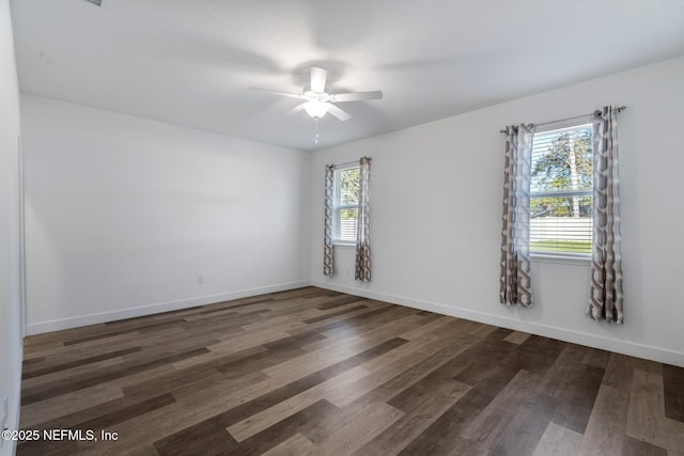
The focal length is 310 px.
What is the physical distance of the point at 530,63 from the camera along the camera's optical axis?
9.04ft

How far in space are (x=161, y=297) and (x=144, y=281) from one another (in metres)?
0.32

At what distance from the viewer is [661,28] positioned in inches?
89.3

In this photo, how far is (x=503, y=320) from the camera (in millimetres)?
3695

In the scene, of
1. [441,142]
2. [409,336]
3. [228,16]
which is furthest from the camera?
[441,142]

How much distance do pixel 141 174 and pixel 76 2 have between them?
97.2 inches

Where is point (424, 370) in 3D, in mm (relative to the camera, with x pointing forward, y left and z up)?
(2617, -690, -1185)

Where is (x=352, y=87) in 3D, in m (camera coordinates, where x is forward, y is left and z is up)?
(3.17, -0.10, 1.42)

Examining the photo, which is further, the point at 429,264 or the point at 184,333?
the point at 429,264

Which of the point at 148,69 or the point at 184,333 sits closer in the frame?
the point at 148,69

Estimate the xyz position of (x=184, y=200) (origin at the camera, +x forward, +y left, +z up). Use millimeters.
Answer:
(4551, 2285, 403)

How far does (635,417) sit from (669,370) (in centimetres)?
106

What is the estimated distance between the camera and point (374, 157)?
5.10 meters

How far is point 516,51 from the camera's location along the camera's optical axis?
2559 millimetres

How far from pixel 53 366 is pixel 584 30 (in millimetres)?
4948

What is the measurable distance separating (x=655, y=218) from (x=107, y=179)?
19.1ft

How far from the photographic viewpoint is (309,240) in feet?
20.4

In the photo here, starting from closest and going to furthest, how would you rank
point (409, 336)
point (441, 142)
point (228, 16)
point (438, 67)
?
point (228, 16) < point (438, 67) < point (409, 336) < point (441, 142)

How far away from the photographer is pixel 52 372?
2.55 meters

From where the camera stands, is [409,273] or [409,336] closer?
[409,336]

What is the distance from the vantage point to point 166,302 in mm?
4375

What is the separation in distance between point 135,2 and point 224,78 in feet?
3.38

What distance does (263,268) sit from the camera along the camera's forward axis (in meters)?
5.48
